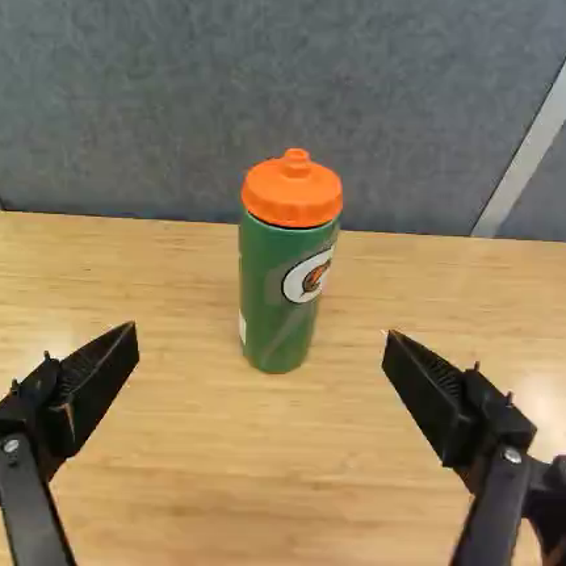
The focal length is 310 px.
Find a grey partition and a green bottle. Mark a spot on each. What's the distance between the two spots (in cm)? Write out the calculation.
Grey partition: pixel (142, 79), depth ~ 40.3 cm
Green bottle: pixel (279, 290), depth ~ 23.4 cm
Difference in the image plane ~ 30.9 cm
Depth difference = 40.3 - 23.4 = 16.9 cm
Distance = sqrt(difference in the image plane**2 + depth difference**2) = sqrt(30.9**2 + 16.9**2) = 35.2 cm
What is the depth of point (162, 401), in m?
0.29
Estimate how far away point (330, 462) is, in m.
0.26
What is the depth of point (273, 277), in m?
0.23
